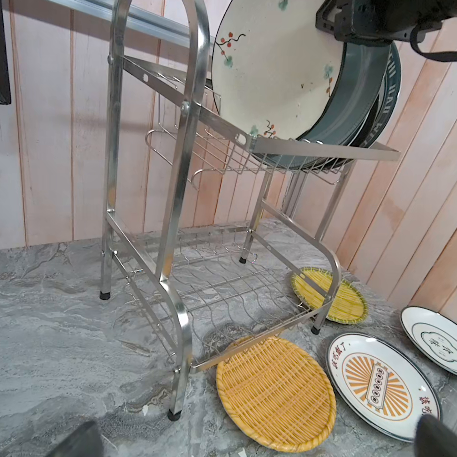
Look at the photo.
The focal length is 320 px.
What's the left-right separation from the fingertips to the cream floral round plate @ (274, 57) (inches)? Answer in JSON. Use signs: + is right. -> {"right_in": 1.1}
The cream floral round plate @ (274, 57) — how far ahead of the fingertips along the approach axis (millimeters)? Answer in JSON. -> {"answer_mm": 397}
